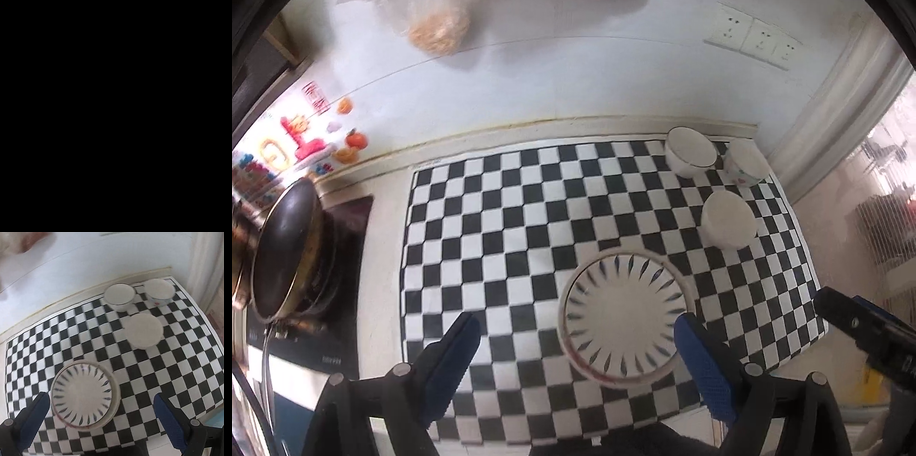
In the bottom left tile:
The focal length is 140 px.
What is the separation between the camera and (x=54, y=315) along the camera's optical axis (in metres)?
0.51

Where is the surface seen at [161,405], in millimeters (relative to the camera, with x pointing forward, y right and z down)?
(98, 41, 48)

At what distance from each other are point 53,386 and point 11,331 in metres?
0.38

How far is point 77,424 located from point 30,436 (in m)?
0.28

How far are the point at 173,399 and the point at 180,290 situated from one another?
407 mm

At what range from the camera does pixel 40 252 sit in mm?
295

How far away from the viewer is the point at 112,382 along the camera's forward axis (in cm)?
33.6

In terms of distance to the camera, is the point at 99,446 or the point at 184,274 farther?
the point at 184,274

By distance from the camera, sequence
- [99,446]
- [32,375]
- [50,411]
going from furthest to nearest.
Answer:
[32,375] → [50,411] → [99,446]

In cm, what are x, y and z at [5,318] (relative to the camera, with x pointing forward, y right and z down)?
(44.1, -43.8, -11.9)

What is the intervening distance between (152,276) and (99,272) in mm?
221

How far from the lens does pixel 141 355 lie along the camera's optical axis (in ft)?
1.29

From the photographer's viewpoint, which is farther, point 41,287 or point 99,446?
point 41,287

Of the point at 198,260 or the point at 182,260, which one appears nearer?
the point at 198,260

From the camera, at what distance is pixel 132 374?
0.38 metres

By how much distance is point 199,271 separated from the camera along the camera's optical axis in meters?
0.39

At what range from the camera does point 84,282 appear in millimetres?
459

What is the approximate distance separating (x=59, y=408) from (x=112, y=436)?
0.539ft

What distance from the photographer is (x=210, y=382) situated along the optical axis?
1.065 feet

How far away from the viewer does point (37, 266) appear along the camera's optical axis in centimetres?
32.9

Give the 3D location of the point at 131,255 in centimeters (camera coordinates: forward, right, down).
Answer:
(40.6, 7.4, -31.0)

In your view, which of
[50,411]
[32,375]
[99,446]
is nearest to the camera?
[99,446]

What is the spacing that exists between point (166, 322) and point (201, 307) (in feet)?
0.85
